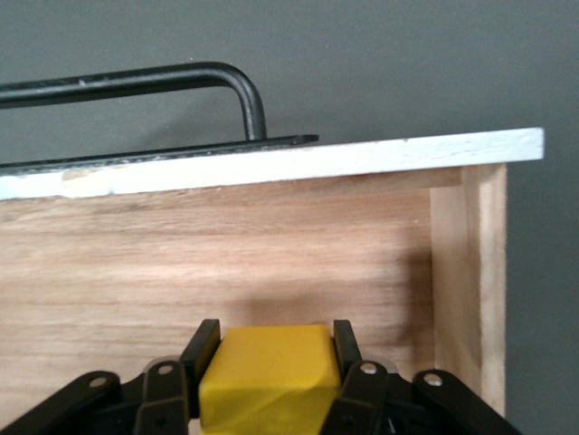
[request] Given the spot at pixel (x=404, y=111) and the spot at pixel (x=309, y=350), return the one closer to the camera.
[reply] spot at pixel (x=309, y=350)
[request] Given the block at (x=265, y=374) and the spot at pixel (x=454, y=30), return the one closer to the camera.
[reply] block at (x=265, y=374)
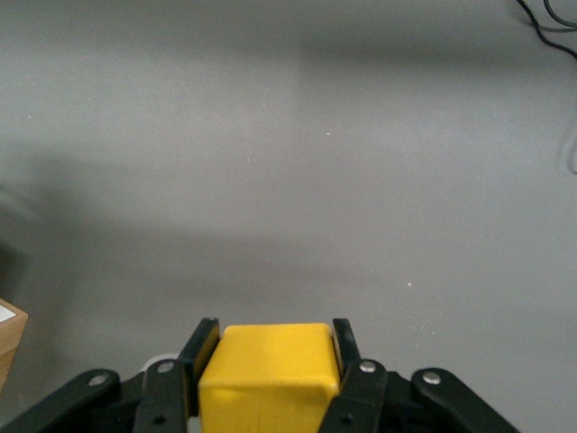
[request] Given the yellow block at (x=270, y=370) and the spot at pixel (x=96, y=192), return the one closer to the camera.
[reply] yellow block at (x=270, y=370)
[request] Given the spot at pixel (x=263, y=199) and the spot at pixel (x=62, y=264), return the one closer to the camera.
[reply] spot at pixel (x=263, y=199)
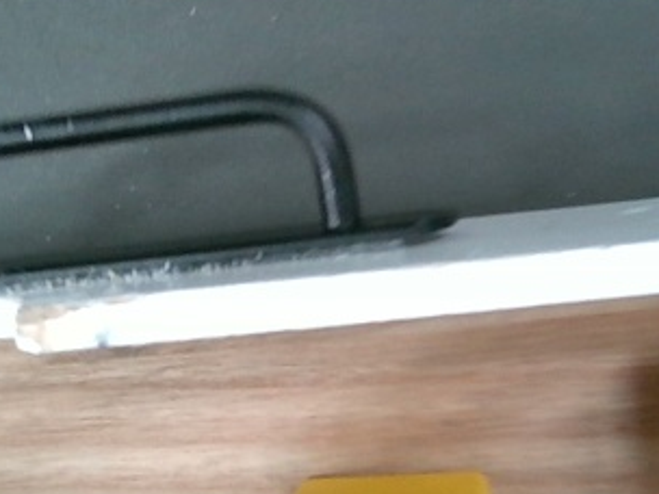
[request] Given the spot at pixel (x=209, y=113) and the spot at pixel (x=321, y=336), return the one closer to the camera.
[reply] spot at pixel (x=209, y=113)
[request] Given the spot at pixel (x=540, y=96) and the spot at pixel (x=174, y=482), return the one closer to the camera.
[reply] spot at pixel (x=174, y=482)
